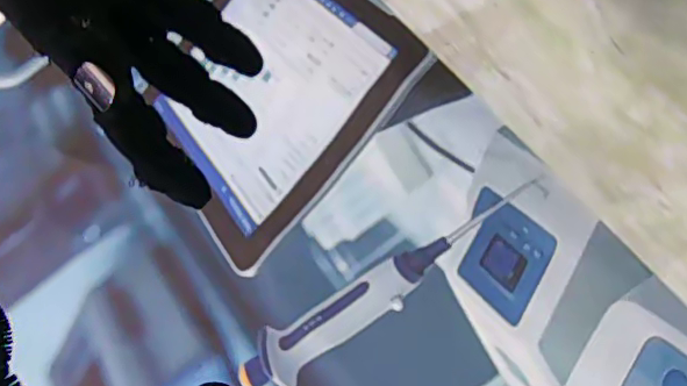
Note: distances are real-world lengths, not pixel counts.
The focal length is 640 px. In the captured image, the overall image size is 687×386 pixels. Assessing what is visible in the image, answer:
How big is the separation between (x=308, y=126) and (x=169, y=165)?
61.0cm

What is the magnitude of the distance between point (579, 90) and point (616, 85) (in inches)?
2.28

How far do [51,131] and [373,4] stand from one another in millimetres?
559

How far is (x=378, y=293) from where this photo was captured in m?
0.733

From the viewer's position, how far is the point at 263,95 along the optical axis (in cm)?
92.4

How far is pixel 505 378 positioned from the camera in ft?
2.101

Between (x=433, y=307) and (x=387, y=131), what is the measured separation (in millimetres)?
240

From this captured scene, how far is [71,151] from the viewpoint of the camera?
1007mm

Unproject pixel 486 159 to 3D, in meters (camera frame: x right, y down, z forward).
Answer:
(0.165, -0.037, 0.767)

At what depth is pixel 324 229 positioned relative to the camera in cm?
79.4

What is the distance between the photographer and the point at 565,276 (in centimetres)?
67.8

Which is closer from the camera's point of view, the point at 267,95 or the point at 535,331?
the point at 535,331

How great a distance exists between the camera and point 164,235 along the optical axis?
87.6cm

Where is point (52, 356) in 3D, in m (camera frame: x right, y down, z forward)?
(-0.408, 0.227, 0.845)

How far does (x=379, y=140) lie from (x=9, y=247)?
0.602 metres

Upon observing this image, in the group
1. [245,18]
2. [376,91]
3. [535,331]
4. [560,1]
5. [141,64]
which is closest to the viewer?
[141,64]

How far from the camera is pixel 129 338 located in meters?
0.819

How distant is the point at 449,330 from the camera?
68.7 centimetres

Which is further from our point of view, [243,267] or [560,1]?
[243,267]

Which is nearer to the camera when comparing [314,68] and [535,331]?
[535,331]

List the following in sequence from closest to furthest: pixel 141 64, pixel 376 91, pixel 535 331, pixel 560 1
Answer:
pixel 141 64
pixel 560 1
pixel 535 331
pixel 376 91

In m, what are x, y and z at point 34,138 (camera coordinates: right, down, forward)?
(-0.518, -0.090, 1.044)

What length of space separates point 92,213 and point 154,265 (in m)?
0.157
